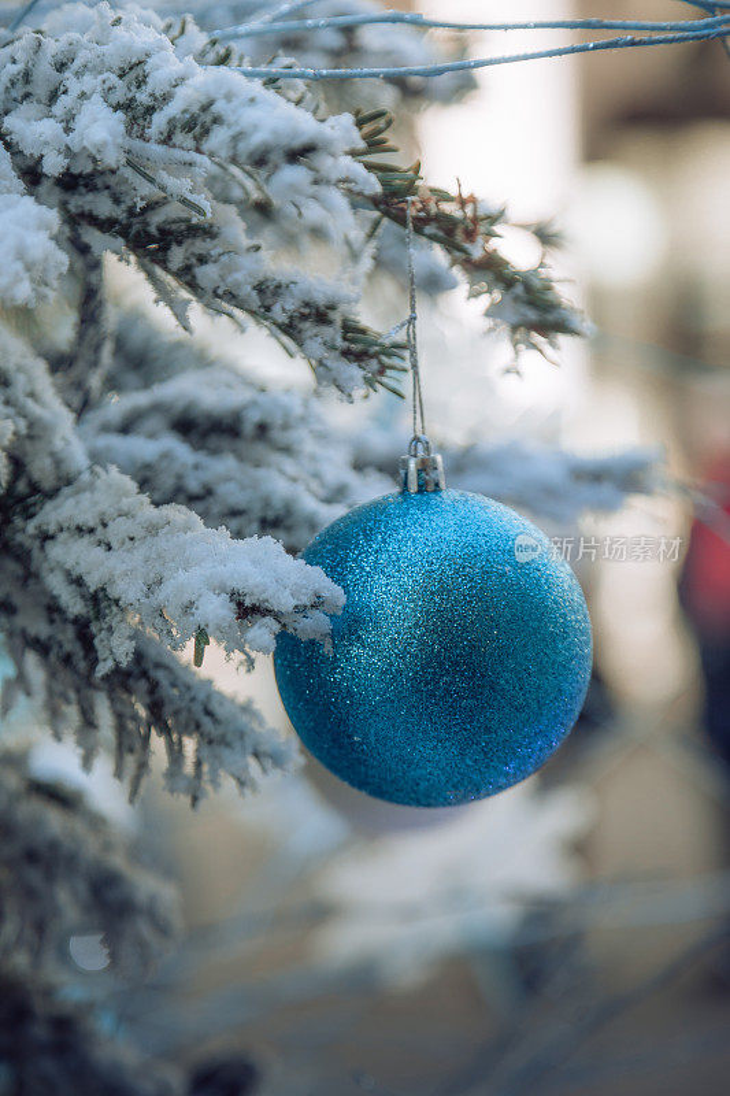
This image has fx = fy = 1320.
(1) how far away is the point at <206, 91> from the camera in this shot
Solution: The camera depth at the point at <206, 91> is 29 cm.
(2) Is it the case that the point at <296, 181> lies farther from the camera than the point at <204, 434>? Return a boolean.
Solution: false
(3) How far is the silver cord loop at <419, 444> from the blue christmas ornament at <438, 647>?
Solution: The distance from the silver cord loop at <419, 444> to the blue christmas ornament at <438, 647> is 7 cm.
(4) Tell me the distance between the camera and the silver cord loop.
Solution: The silver cord loop sits 37 cm from the camera.
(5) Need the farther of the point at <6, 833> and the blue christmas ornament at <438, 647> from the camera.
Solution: Checking the point at <6, 833> against the blue christmas ornament at <438, 647>, the farther from the camera turns out to be the point at <6, 833>.
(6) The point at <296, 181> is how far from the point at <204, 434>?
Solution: Taking depth into account, the point at <204, 434> and the point at <296, 181> are 13 cm apart.
